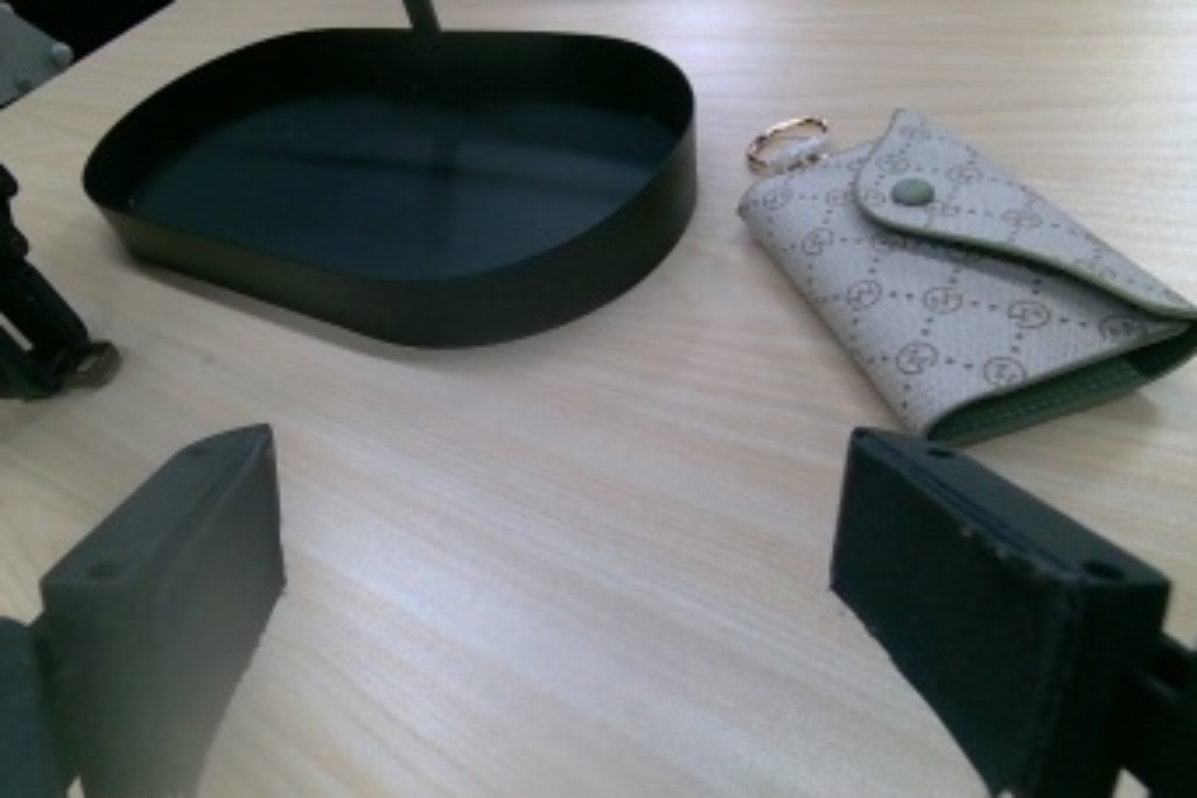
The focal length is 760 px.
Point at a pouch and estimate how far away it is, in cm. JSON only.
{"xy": [1002, 323], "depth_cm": 17.9}
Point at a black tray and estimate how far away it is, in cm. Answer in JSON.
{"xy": [425, 183], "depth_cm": 32.0}
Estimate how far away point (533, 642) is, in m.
0.177
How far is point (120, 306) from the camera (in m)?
0.321
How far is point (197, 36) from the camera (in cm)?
53.2
